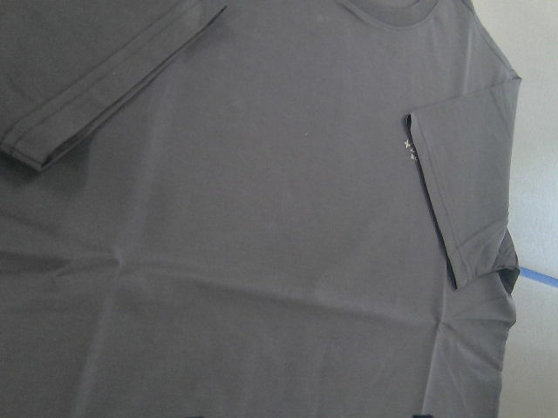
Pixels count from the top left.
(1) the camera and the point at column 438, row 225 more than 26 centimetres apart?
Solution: yes
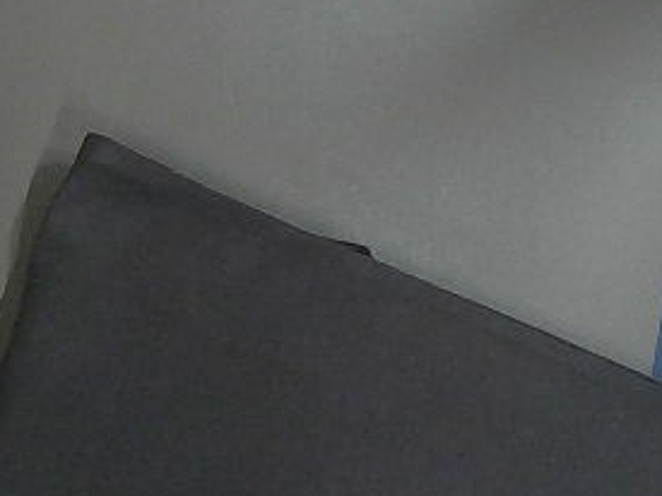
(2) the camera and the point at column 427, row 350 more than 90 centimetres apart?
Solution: no
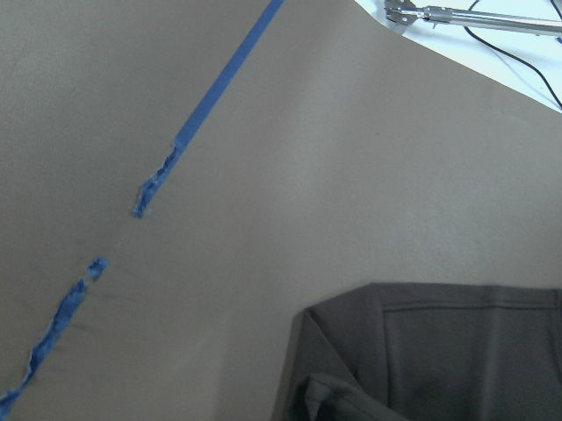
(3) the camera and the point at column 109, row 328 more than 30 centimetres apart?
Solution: no
